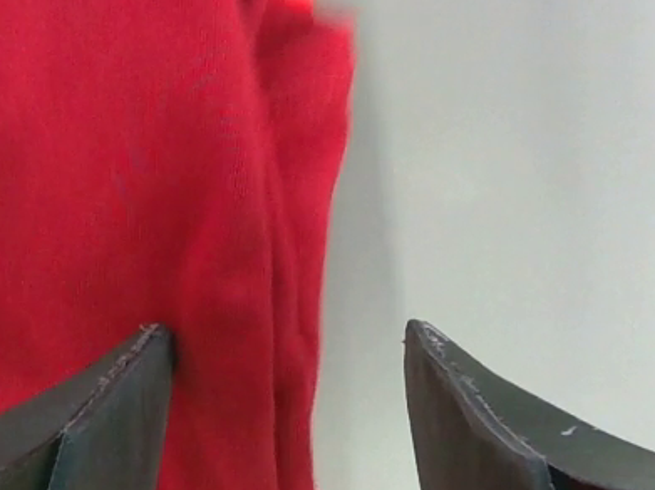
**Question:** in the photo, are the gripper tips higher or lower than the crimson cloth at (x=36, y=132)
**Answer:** Lower

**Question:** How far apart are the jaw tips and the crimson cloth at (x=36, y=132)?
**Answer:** Approximately 7.4cm

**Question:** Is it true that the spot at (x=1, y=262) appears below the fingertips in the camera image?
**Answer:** No

